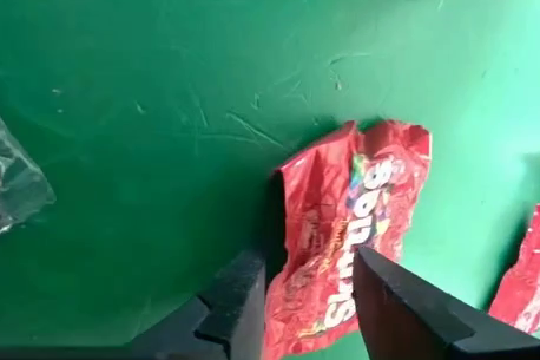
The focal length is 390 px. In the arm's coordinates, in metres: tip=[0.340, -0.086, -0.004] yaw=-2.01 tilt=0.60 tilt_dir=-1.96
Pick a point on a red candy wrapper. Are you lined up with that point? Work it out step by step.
Red candy wrapper: pixel (344, 248)
Going straight down, the gripper lands at: (317, 267)
Offset right in the image ≈ 0.007 m
Offset up in the image ≈ 0.006 m
Image right, in the arm's axes = (cos(yaw), sin(yaw)) = (cos(-2.01), sin(-2.01)) = (-0.425, -0.905)
Image up, in the arm's axes = (-sin(yaw), cos(yaw)) = (0.905, -0.425)
Move = offset right × image right + offset up × image up = 0.007 × (-0.425, -0.905) + 0.006 × (0.905, -0.425) = (0.002, -0.009) m
Target = tip + move = (0.340, -0.086) + (0.002, -0.009) = (0.342, -0.095) m
Distance to move = √(0.002² + (-0.009)²) = 0.009 m
Lined up (within 0.02 m)? 0.009 < 0.02, so yes
